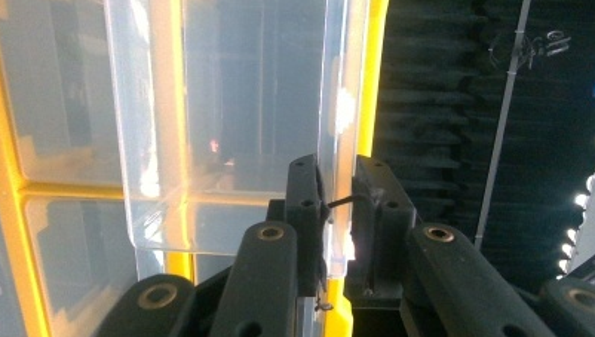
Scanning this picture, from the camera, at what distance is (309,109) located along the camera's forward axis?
0.546ft

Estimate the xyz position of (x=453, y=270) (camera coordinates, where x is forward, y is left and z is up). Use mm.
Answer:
(60, -29, -19)

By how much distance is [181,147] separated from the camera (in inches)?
6.67

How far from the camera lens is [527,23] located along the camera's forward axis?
5.798ft

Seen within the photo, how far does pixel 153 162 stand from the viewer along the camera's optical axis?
0.166m

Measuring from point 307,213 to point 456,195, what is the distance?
7.606 ft

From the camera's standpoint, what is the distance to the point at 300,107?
167 millimetres

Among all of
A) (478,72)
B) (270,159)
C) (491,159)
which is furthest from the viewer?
(491,159)

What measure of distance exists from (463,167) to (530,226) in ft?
2.273

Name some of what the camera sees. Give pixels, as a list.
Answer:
- clear drawer [250, 115]

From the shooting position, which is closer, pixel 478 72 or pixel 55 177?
pixel 55 177

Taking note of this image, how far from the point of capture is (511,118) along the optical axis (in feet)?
6.385

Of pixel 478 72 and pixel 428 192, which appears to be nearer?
pixel 478 72

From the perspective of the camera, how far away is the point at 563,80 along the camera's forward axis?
185.6 centimetres

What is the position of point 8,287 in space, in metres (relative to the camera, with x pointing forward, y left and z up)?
(0.200, 0.176, -0.072)

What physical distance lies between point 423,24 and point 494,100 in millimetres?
632

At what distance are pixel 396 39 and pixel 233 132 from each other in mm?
1923

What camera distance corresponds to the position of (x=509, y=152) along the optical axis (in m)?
2.017
